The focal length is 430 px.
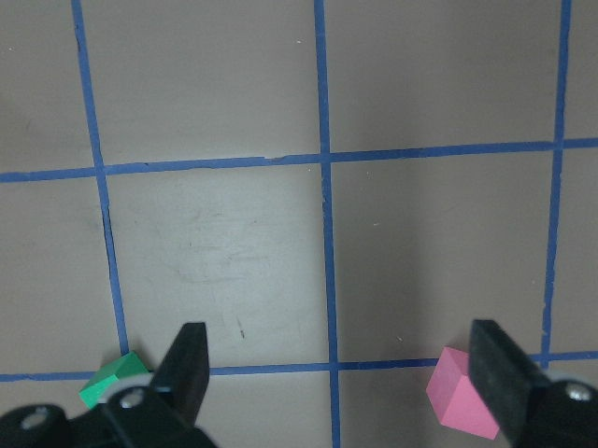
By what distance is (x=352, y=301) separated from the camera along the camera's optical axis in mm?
485

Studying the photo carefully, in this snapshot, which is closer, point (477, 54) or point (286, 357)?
point (477, 54)

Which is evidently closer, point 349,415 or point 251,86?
point 251,86

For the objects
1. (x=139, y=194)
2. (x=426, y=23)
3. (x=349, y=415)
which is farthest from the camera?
(x=349, y=415)

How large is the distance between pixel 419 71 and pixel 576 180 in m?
0.20

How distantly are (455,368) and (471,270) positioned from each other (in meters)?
0.11

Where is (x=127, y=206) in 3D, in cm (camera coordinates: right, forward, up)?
(-19.1, 47.1, 1.8)

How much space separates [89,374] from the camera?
508 mm

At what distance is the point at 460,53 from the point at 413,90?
5.8cm

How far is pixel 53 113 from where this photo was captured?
17.95 inches

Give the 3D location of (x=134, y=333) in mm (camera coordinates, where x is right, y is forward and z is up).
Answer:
(-195, 497, -127)

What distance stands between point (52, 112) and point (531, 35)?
50.2 centimetres

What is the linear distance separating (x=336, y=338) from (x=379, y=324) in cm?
5.1

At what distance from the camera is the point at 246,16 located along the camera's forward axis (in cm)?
43.7

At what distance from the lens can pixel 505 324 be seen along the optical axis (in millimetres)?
481

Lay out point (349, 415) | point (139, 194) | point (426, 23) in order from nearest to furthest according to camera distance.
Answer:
point (426, 23) < point (139, 194) < point (349, 415)

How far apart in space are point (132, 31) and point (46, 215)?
0.718 feet

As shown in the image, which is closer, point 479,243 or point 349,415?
point 479,243

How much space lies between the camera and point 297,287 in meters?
0.48

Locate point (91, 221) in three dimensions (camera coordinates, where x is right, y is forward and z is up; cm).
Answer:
(-23.3, 47.5, 0.2)

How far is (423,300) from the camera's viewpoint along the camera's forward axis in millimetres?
483

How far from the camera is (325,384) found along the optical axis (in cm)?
50.3

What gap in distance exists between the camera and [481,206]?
46.4 centimetres
